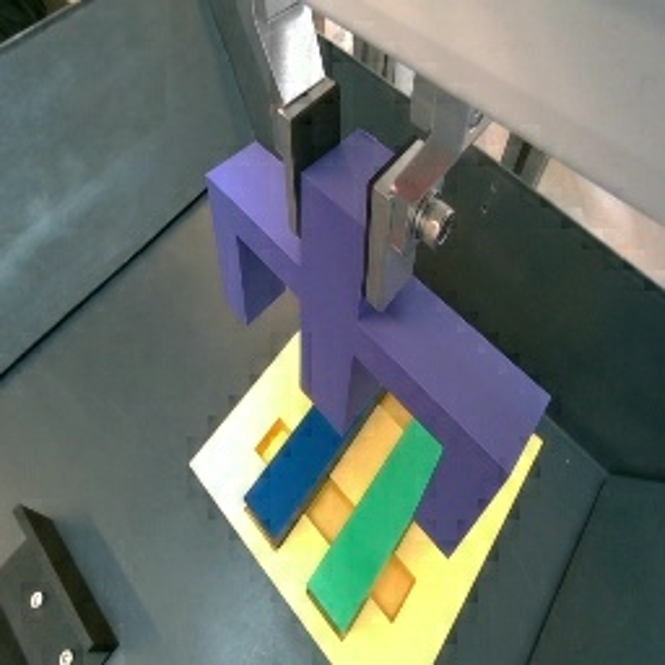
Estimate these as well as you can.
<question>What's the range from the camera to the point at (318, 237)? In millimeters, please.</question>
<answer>145 millimeters</answer>
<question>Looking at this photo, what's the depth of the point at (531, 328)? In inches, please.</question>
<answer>16 inches</answer>
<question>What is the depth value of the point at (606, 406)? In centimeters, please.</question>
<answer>39 centimeters</answer>
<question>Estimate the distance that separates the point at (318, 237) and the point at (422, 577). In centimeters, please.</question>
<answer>26 centimeters</answer>
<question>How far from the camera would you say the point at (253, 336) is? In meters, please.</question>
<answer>0.47 meters</answer>
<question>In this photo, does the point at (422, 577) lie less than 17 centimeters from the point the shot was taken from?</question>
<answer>no</answer>
